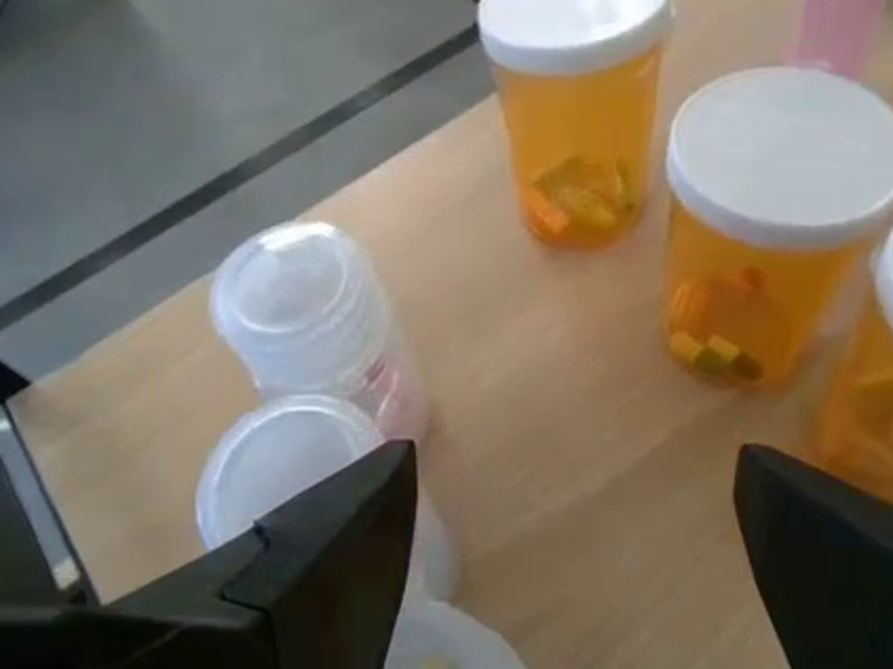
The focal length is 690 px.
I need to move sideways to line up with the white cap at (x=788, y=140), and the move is 4.0 centimeters right.
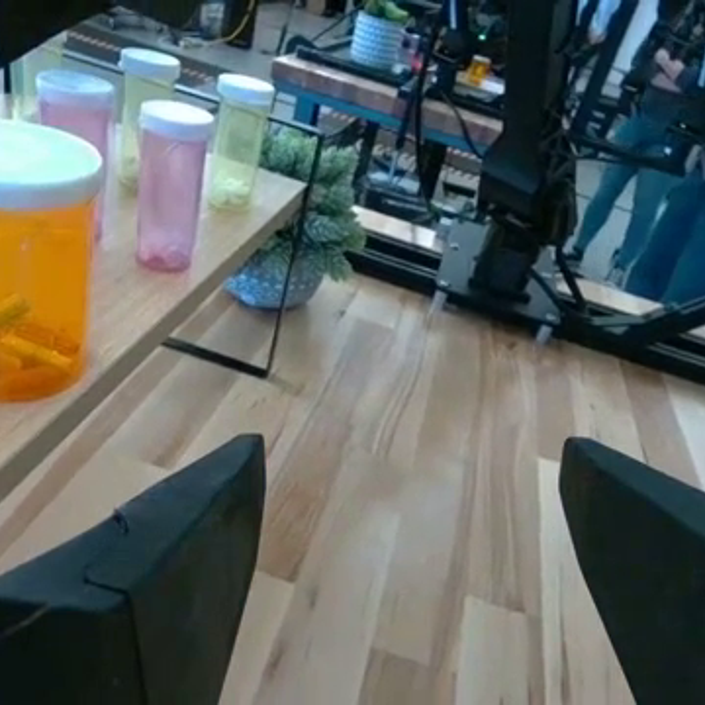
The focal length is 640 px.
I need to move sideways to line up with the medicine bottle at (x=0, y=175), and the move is 9.5 centimeters left.
